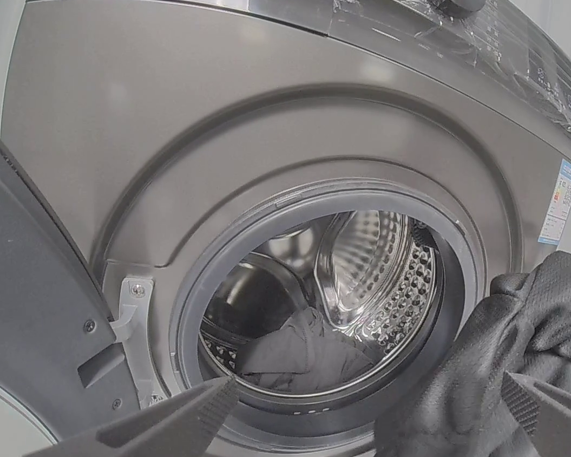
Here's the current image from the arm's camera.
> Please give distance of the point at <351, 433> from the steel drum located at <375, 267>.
33.9 cm
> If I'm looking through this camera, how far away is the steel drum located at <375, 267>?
56.6 cm
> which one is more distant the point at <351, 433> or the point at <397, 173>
the point at <351, 433>
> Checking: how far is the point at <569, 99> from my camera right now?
19.6 cm
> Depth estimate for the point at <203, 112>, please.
17.4 cm
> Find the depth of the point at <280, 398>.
35.7 cm
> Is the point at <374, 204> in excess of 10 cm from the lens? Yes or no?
yes
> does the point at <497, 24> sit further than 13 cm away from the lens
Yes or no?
yes
